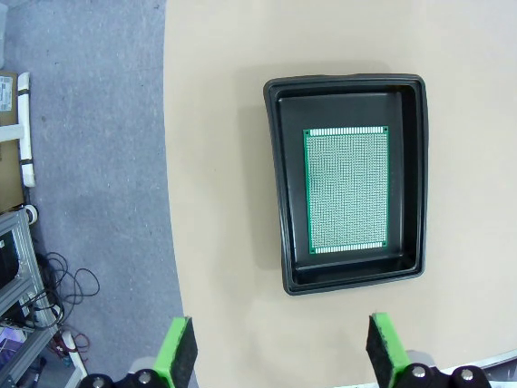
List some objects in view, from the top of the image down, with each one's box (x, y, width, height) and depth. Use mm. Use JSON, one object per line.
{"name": "white cardboard tube", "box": [17, 73, 18, 115], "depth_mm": 949}
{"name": "black plastic tray", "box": [264, 74, 164, 221], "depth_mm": 275}
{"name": "green perforated circuit board", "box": [303, 126, 86, 128], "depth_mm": 294}

